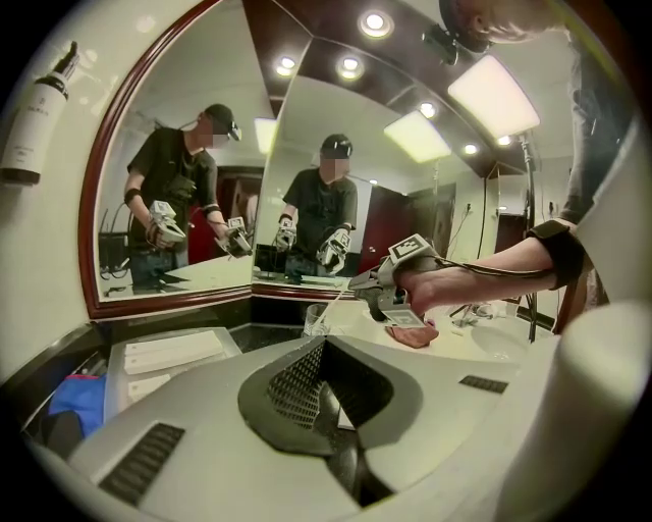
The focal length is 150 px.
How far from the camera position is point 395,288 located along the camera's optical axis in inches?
9.27

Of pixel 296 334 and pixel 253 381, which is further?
pixel 296 334

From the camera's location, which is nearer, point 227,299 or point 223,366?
point 223,366

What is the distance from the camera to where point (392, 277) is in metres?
0.239

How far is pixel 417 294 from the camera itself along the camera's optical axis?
0.210m

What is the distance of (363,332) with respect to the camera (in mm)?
391

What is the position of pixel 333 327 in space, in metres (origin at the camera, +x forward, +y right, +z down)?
(0.490, 0.037, 0.233)

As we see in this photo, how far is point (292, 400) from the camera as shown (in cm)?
6.3

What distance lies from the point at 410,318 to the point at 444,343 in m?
0.450

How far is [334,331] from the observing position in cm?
46.9

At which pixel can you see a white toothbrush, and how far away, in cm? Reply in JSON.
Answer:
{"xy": [337, 298], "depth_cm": 47.3}

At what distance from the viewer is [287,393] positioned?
61mm

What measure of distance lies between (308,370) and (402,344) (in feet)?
1.644

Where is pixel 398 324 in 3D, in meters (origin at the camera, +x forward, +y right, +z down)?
(0.239, 0.133, 0.115)

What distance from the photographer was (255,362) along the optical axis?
66 mm

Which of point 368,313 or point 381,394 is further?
point 368,313

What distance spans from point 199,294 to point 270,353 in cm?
32.9

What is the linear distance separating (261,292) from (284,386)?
1.275 ft
